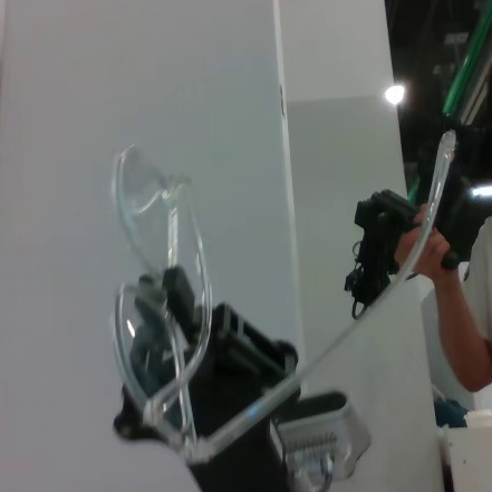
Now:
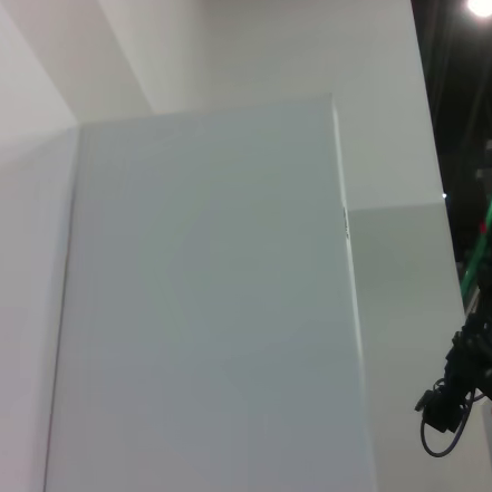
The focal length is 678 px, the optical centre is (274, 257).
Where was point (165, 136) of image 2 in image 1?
[96, 6]
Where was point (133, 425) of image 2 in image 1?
[70, 297]
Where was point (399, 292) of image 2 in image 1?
[347, 184]
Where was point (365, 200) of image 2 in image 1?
[316, 90]
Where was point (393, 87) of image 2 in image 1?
out of view
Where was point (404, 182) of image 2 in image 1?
[355, 72]
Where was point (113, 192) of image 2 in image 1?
[42, 65]
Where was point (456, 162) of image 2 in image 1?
[414, 57]
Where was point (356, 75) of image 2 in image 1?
out of view
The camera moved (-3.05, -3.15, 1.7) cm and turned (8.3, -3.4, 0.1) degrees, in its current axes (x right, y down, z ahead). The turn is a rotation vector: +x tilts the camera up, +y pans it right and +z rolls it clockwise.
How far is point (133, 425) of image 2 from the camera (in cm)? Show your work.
Same point in image 1: (70, 297)
Lens distortion: small
Without the rotation = (70, 297) rotated by (-8.3, 3.4, -0.1) degrees = (110, 396)
Shift in y = 396 − 425 = -29 px
Pixels from centre = 396 − 257 = 139 px
Depth = (focal length × move down − pixels from centre × move ahead) / shift = (678 × (-3.15) − 139 × 1.7) / (-29) = (-2135.7 − 236.3) / (-29) = -2372 / (-29) = 81.8 cm
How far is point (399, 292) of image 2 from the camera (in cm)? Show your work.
Same point in image 1: (347, 184)
Lens distortion: small
Without the rotation = (347, 184) rotated by (-8.3, 3.4, -0.1) degrees = (388, 282)
Shift in x = 388 − 399 = -11 px
Pixels from centre = 388 − 274 = 114 px
Depth = (focal length × move right − pixels from centre × move ahead) / shift = (678 × (-3.05) − 114 × 1.7) / (-11) = (-2067.9 − 193.8) / (-11) = -2261.7 / (-11) = 205.6 cm
